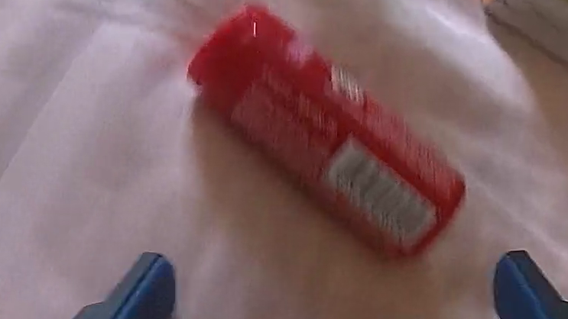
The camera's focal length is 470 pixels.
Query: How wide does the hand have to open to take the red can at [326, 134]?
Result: 0.035 m
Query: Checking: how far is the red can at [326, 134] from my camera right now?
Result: 0.132 m
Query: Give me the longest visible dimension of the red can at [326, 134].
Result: 0.089 m
